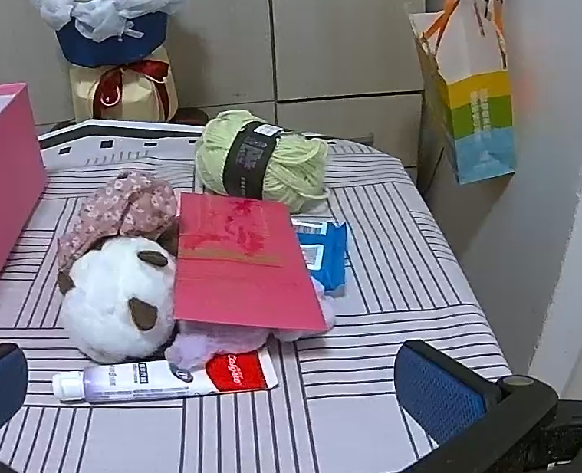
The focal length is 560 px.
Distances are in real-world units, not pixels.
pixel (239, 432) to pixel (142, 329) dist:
8 centimetres
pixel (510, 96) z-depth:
81 centimetres
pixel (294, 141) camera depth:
49 centimetres
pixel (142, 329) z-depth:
32 centimetres
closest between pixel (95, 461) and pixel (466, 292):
pixel (95, 461)
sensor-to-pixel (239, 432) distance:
31 centimetres
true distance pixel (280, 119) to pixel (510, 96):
59 centimetres
